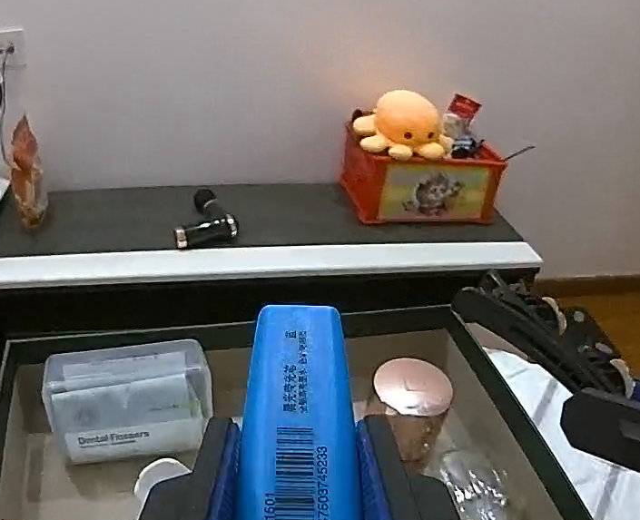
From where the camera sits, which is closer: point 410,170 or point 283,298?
point 283,298

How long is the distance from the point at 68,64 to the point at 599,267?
5.722 ft

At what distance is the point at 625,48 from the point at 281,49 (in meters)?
0.996

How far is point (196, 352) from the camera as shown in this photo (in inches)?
11.57

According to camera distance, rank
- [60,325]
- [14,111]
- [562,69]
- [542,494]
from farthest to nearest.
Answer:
[562,69] → [14,111] → [60,325] → [542,494]

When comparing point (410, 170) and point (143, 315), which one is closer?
point (143, 315)

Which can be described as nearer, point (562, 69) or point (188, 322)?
point (188, 322)

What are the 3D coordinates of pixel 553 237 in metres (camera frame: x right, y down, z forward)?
(0.739, -0.078, 1.664)

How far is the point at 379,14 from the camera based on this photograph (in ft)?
3.905

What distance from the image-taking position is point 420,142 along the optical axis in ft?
3.750

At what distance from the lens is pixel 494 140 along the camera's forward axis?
4.714 ft

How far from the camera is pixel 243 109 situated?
4.065 feet

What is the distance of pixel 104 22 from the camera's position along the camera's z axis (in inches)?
41.35

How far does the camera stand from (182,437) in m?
0.289

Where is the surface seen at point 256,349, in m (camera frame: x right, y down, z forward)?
(-0.015, 0.021, 0.127)

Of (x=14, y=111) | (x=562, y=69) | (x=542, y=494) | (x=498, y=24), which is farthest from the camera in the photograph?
(x=562, y=69)

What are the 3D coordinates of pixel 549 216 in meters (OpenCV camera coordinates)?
(0.708, -0.140, 1.620)

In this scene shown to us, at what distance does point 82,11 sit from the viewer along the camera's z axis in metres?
1.025

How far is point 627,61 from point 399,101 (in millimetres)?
822

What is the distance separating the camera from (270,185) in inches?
52.25

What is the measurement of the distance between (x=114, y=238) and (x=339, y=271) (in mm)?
449

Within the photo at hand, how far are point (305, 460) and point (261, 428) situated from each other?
1.1 cm

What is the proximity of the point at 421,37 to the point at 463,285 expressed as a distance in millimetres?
590
